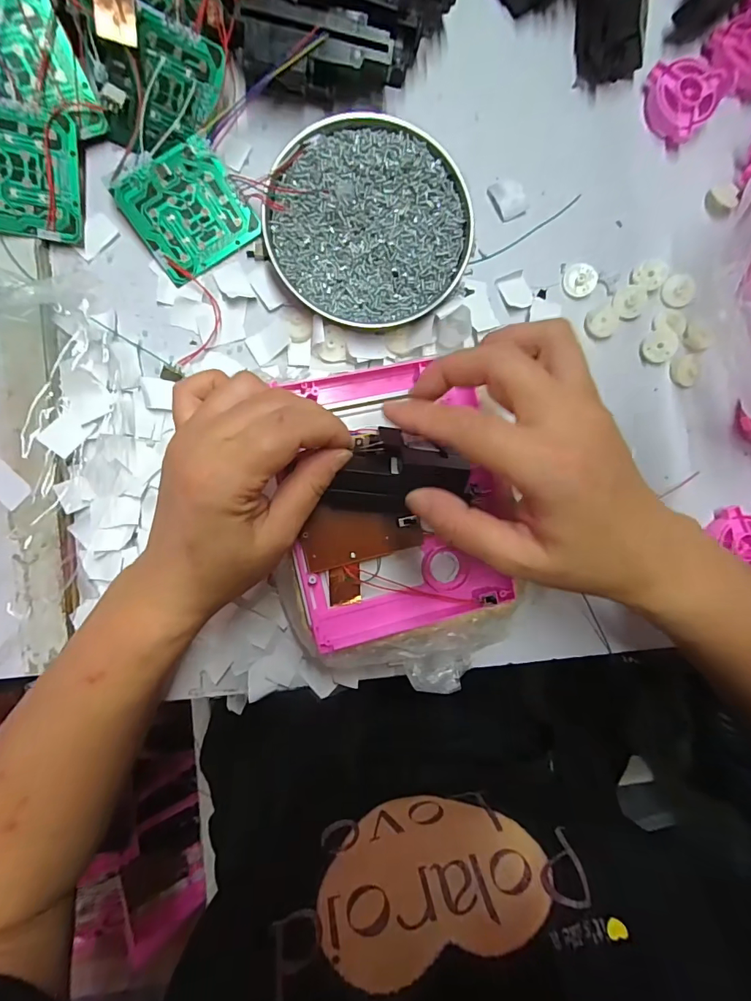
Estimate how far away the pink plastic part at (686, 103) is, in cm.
32.4
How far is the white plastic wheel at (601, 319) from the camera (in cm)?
33.0
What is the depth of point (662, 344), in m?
0.33
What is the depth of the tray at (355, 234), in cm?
30.3
